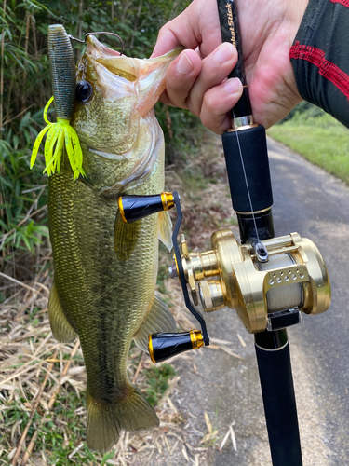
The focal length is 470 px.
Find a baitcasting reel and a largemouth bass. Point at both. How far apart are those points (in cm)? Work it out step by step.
Baitcasting reel: at (236, 278), depth ≈ 25.4 cm
Largemouth bass: at (100, 234), depth ≈ 34.9 cm
Gap across the image ≈ 9.2 cm
Depth gap = 34.9 − 25.4 = 9.5 cm
Distance = √(gap across the image² + depth gap²) = √(9.2² + 9.5²) = 13.2 cm
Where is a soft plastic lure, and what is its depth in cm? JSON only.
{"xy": [62, 108], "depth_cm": 32.4}
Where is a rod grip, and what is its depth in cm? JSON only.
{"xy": [251, 169], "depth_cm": 29.2}
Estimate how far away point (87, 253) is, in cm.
35.3
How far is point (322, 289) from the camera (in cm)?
25.3
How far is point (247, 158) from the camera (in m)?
0.291
